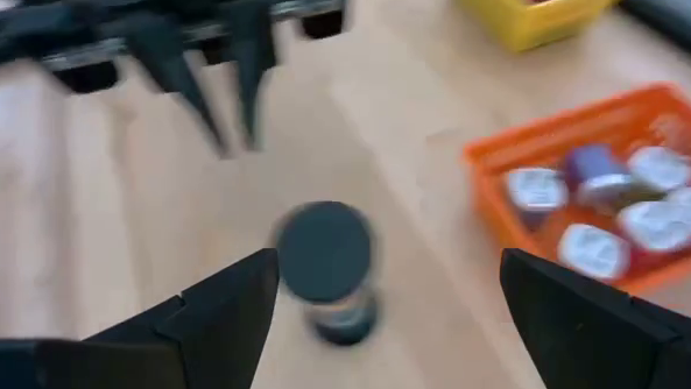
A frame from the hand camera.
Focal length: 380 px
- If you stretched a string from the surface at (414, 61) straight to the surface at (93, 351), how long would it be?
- 370 mm
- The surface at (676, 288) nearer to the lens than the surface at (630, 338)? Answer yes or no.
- no
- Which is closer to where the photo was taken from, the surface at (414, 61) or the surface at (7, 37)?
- the surface at (7, 37)
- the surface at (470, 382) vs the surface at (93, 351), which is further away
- the surface at (470, 382)
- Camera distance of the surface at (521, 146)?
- 249 mm
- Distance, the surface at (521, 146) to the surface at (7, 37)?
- 299 mm
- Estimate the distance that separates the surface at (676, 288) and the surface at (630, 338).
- 240 mm
